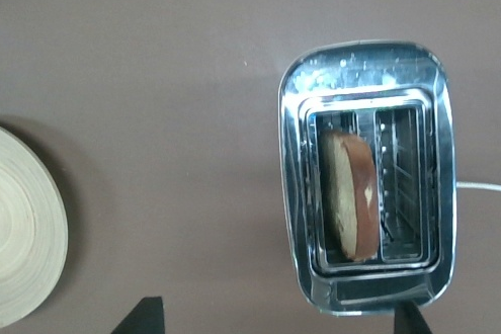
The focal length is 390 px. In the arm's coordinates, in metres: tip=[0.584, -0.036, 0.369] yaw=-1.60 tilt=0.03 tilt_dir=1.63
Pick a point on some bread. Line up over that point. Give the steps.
Bread: at (350, 192)
Where the gripper would land: (301, 207)
Gap right in the picture ≈ 0.040 m
Gap up in the picture ≈ 0.021 m
Picture right, in the arm's axes = (cos(yaw), sin(yaw)) = (cos(-1.60), sin(-1.60)) = (-0.029, -1.000)
Picture up, in the arm's axes = (-sin(yaw), cos(yaw)) = (1.000, -0.029)
Move = gap right * picture right + gap up * picture up = 0.040 * (-0.029, -1.000) + 0.021 * (1.000, -0.029) = (0.020, -0.041) m
New position = tip + move = (0.584, -0.036) + (0.020, -0.041) = (0.604, -0.077) m
Distance to move = sqrt(0.020^2 + (-0.041)^2) = 0.046 m
Lined up to begin with (within 0.02 m)? 0.046 >= 0.02, so no
